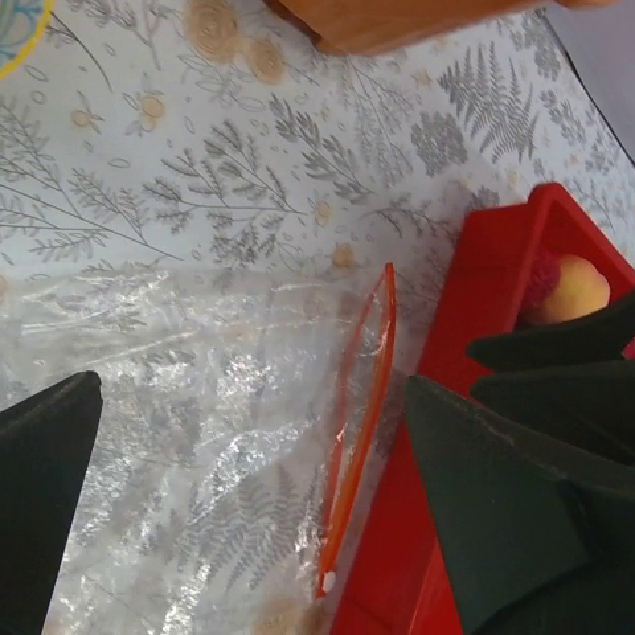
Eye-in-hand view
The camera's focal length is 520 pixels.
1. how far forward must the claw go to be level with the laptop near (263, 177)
not found
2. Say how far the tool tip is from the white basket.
not in this picture
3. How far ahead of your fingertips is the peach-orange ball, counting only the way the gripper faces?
around 9 inches
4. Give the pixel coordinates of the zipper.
(376, 405)
